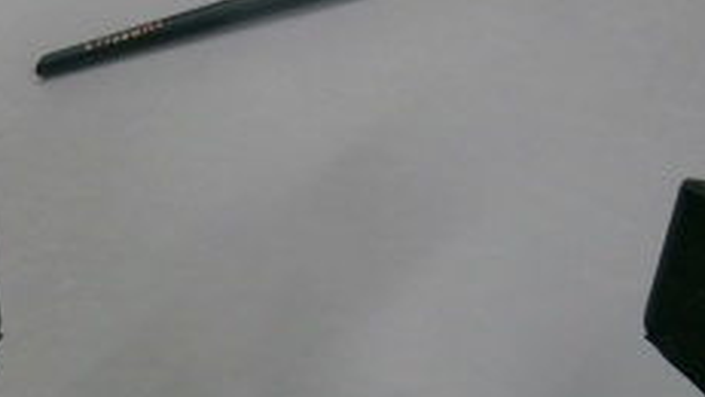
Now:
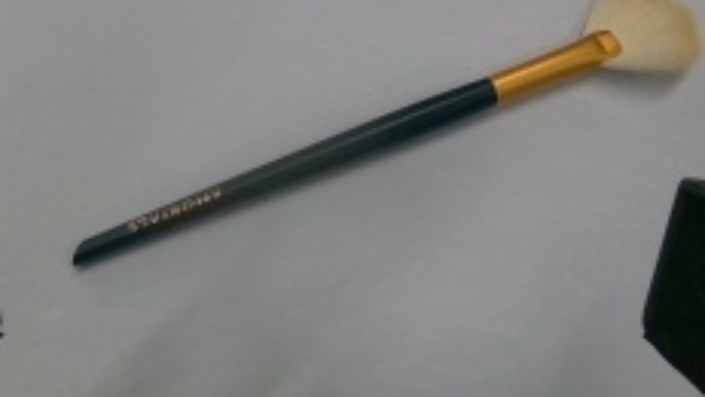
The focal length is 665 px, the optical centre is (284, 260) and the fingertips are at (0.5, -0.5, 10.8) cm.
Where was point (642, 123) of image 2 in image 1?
[510, 4]
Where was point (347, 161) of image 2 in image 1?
[268, 12]
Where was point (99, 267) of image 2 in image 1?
[60, 78]
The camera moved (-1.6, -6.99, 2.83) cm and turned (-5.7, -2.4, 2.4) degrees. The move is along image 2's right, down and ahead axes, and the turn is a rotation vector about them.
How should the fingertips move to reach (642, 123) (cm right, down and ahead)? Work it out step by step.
In image 1: (510, 4)
Lens distortion: small
Without the rotation = (510, 4) rotated by (5.7, 2.4, -2.4) degrees = (540, -91)
Parallax in y = -91 - 123 = -214 px
Pixels from centre = -91 - 260 = -351 px
Depth = (focal length * move down - pixels from centre * move ahead) / parallax = (665 * (-6.99) - (-351) * 2.83) / (-214) = (-4648.35 - (-993.33)) / (-214) = -3655.02 / (-214) = 17.1 cm
Right of the camera = (x - centre x) * depth / focal length = (642 - 284) * 17.1 / 665 = 9.2 cm
Down from the camera = (y - centre y) * depth / focal length = (123 - 260) * 17.1 / 665 = -3.5 cm
Offset = (right, down, depth) - fingertips = (9.2, -3.5, 17.1) - (0.5, -0.5, 10.8) = (8.7, -3.0, 6.3) cm
If I closed now, would that point be between the fingertips? no
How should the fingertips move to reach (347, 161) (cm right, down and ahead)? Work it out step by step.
In image 1: (268, 12)
Lens distortion: small
Without the rotation = (268, 12) rotated by (5.7, 2.4, -2.4) degrees = (284, -66)
Parallax in y = -66 - 161 = -227 px
Pixels from centre = -66 - 260 = -326 px
Depth = (focal length * move down - pixels from centre * move ahead) / parallax = (665 * (-6.99) - (-326) * 2.83) / (-227) = (-4648.35 - (-922.58)) / (-227) = -3725.77 / (-227) = 16.4 cm
Right of the camera = (x - centre x) * depth / focal length = (347 - 284) * 16.4 / 665 = 1.6 cm
Down from the camera = (y - centre y) * depth / focal length = (161 - 260) * 16.4 / 665 = -2.4 cm
Offset = (right, down, depth) - fingertips = (1.6, -2.4, 16.4) - (0.5, -0.5, 10.8) = (1.1, -1.9, 5.6) cm
If I closed now, would that point be between the fingertips? no
